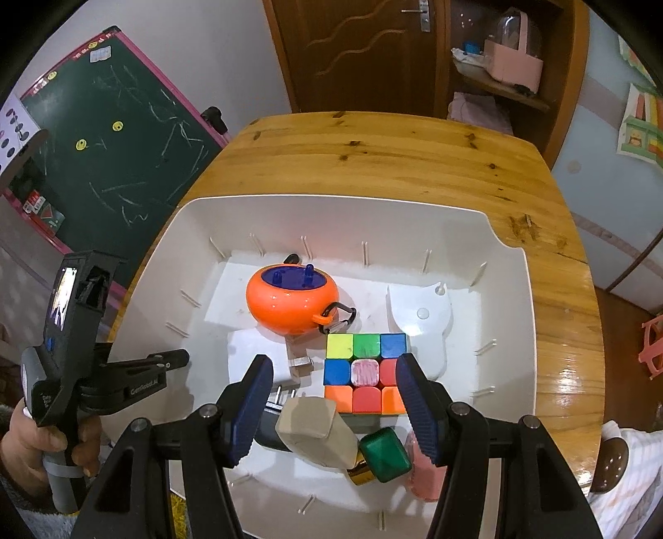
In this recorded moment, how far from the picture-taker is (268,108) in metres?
1.083

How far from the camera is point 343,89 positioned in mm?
1087

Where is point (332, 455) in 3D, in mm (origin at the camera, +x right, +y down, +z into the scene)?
(-2, 96, 129)

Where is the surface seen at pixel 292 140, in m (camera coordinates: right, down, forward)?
(-0.081, -0.285, 0.413)

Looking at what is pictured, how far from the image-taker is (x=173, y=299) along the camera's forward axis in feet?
0.747

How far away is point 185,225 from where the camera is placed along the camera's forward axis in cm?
23.0

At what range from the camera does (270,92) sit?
1040 mm

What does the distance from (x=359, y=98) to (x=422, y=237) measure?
138.1 centimetres

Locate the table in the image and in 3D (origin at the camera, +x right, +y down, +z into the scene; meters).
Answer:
(373, 162), at (0.057, -0.196, 0.346)

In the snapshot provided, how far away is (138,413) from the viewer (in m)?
0.175

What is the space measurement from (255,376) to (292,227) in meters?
0.167

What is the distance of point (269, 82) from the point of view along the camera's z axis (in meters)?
0.991

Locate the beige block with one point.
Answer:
(315, 427)

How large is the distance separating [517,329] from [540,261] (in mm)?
168

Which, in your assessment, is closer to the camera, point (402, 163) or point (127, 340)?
point (127, 340)

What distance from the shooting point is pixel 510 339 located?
14.8cm

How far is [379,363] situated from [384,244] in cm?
11.1

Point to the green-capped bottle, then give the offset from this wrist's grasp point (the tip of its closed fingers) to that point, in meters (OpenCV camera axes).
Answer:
(383, 454), offset (0.031, 0.071, 0.014)

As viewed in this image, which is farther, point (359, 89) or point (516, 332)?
point (359, 89)

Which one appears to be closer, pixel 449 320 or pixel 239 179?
pixel 449 320
